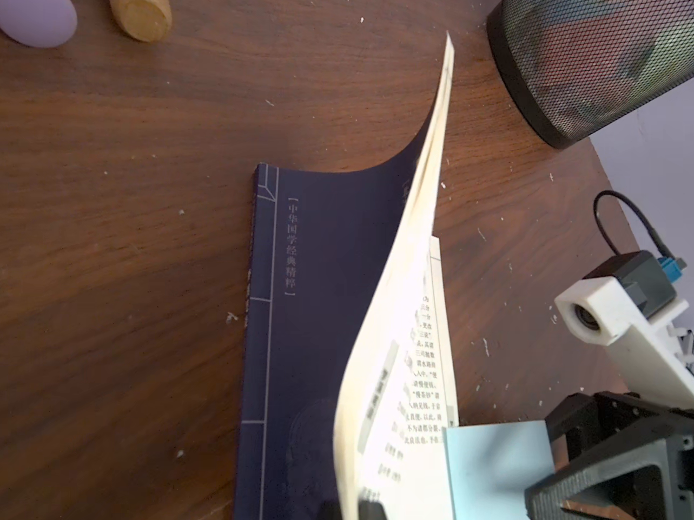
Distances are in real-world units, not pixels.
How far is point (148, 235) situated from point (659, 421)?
0.846 ft

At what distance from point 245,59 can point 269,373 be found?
0.160 metres

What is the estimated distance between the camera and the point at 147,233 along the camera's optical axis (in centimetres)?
15.0

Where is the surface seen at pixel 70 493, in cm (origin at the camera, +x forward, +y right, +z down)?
(10.9, -8.6, 6.8)

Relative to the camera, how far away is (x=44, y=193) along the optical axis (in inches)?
5.31

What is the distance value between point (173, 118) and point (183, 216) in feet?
0.149

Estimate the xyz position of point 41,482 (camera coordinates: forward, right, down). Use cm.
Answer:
(10.7, -9.3, 6.3)

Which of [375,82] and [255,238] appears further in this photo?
[375,82]

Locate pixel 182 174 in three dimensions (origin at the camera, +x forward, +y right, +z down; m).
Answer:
(0.167, -0.073, -0.034)

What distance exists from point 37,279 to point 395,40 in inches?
11.53

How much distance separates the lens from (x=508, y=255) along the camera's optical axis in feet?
1.022

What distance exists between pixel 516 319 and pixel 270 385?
21.5cm

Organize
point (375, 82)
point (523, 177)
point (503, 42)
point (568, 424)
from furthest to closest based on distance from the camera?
point (503, 42) > point (523, 177) > point (375, 82) > point (568, 424)

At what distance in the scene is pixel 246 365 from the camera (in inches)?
6.01

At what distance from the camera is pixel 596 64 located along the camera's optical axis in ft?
1.243

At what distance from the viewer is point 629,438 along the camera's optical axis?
0.571 ft

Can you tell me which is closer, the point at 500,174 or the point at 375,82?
the point at 375,82

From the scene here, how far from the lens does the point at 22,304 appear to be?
0.394 feet

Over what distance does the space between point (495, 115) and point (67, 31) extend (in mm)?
356

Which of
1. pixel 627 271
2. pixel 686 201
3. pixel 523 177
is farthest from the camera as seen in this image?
pixel 686 201

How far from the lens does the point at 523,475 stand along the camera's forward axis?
8.19 inches

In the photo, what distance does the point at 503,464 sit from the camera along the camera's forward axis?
20.7 cm
